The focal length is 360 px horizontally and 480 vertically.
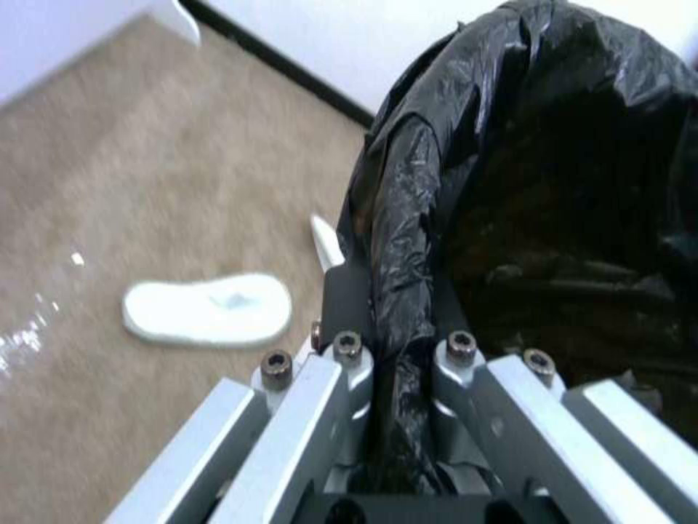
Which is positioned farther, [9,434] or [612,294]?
[9,434]

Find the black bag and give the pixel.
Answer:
(408, 239)

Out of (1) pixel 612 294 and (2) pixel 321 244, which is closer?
(1) pixel 612 294

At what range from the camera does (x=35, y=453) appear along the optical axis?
0.409 metres

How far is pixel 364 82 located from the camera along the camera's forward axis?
1144mm

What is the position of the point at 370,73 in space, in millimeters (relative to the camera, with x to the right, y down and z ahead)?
(70, -448, 1130)

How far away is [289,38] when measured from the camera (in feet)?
3.572

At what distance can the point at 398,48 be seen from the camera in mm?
1090

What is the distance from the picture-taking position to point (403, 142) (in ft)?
0.360

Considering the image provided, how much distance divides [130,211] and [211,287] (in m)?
0.185

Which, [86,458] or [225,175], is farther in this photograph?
[225,175]

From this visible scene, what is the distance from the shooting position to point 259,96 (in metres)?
1.013

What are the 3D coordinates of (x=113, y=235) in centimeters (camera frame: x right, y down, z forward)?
(-39.7, -3.1, 59.0)

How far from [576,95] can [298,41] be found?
1.079m

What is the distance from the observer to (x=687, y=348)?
17.0cm

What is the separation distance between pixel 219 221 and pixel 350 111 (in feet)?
2.072

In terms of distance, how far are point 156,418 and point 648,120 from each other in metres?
0.560

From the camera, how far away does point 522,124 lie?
0.148 m
